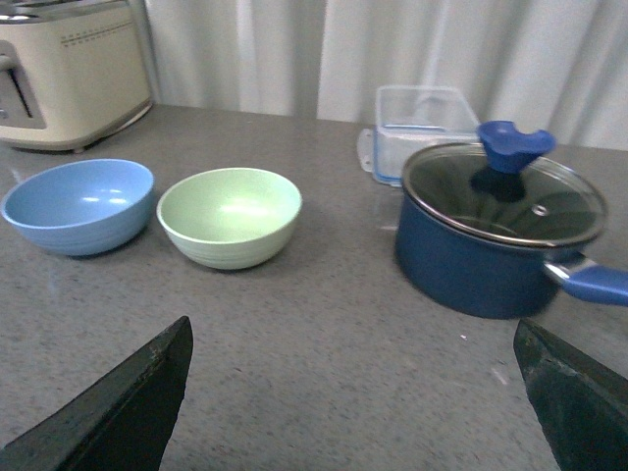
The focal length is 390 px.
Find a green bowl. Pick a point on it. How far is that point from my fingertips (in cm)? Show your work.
Where the fingertips would meet: at (345, 327), depth ~ 10.0 cm
Green bowl: at (230, 218), depth ~ 42.8 cm
Ahead = object depth - fingertip depth = 42.8 - 10.0 = 32.8 cm
Right of the fingertips ~ -10.0 cm
Down from the fingertips ~ -4.6 cm
Straight-line distance = sqrt(ahead**2 + right**2 + down**2) = sqrt(32.8**2 + (-10.0)**2 + (-4.6)**2) = 34.6 cm
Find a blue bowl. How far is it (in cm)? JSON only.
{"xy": [79, 208], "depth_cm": 42.5}
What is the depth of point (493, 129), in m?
0.33
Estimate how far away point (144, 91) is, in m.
0.71
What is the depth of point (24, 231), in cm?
33.5
